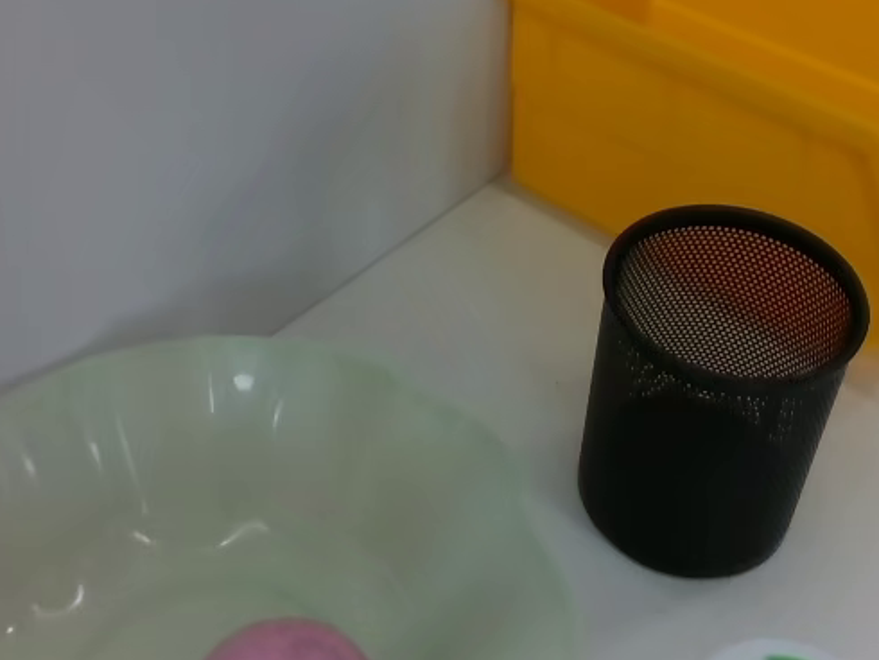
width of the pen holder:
0.075m
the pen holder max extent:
0.128m
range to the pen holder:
0.324m
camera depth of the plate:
0.375m
